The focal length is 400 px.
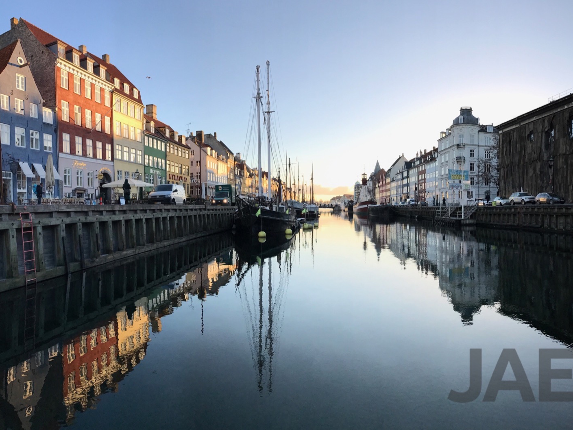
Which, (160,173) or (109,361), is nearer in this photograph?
(109,361)

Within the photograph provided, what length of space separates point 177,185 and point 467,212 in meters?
38.5

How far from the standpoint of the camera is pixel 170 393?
692 centimetres

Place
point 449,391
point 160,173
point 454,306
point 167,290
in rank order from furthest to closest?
point 160,173
point 167,290
point 454,306
point 449,391

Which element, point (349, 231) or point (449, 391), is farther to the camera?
point (349, 231)

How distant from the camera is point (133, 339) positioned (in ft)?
33.4

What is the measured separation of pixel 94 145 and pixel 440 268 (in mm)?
38602

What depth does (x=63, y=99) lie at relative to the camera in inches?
1547

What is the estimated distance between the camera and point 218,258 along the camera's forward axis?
2625 centimetres

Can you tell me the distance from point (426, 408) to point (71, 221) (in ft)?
57.6

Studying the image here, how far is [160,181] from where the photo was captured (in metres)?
62.1

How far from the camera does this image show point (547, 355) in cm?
811

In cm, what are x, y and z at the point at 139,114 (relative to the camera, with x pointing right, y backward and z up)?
(-1960, -5454, 1344)

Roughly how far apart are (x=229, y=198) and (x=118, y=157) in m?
14.2

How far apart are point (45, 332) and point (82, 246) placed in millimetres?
9204

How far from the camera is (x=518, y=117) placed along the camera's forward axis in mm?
53533

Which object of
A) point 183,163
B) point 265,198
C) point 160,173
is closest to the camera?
point 265,198

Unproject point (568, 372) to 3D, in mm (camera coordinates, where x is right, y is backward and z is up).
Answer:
(5373, -7218, -3006)

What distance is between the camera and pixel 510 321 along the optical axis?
10.7 meters

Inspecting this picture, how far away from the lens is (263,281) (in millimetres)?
18406

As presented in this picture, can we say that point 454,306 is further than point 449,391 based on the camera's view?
Yes

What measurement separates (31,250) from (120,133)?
121 ft

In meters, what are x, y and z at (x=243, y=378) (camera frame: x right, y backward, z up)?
(-0.79, -7.53, -3.08)
